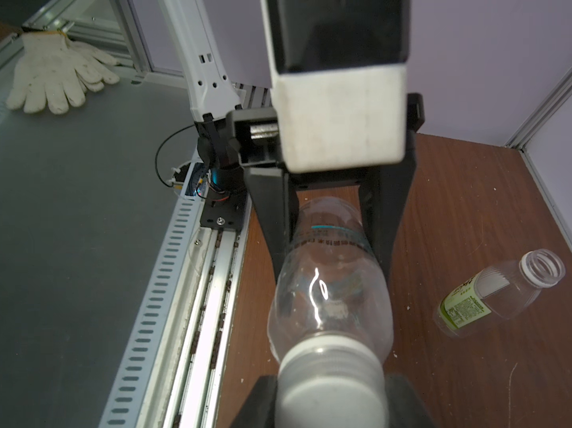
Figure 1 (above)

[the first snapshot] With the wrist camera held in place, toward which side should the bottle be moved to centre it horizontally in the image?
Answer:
left
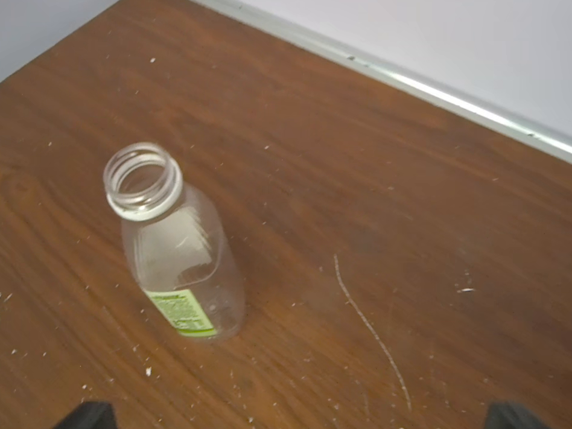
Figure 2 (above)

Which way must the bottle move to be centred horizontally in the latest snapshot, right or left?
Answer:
right
